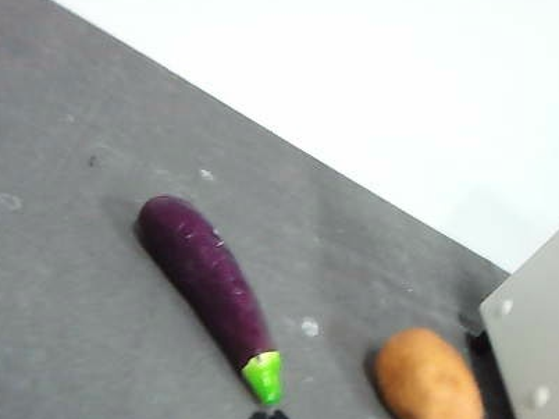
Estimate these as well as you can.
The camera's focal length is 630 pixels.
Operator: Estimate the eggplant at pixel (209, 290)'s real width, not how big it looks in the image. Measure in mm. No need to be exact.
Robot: 39 millimetres.
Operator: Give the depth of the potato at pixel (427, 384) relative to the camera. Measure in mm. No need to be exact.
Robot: 435 millimetres.
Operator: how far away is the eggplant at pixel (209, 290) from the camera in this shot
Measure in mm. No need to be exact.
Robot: 405 millimetres.
